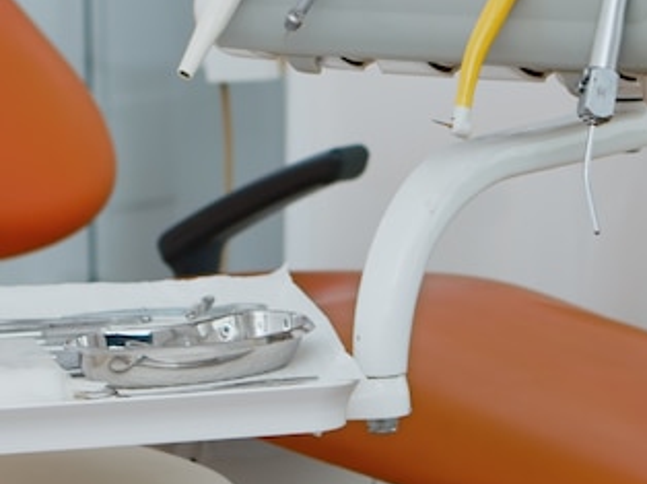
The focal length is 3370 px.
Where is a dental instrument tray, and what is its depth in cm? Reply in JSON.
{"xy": [190, 347], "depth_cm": 225.4}
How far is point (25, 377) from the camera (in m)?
2.242
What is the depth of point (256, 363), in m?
2.256
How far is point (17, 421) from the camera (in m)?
2.193
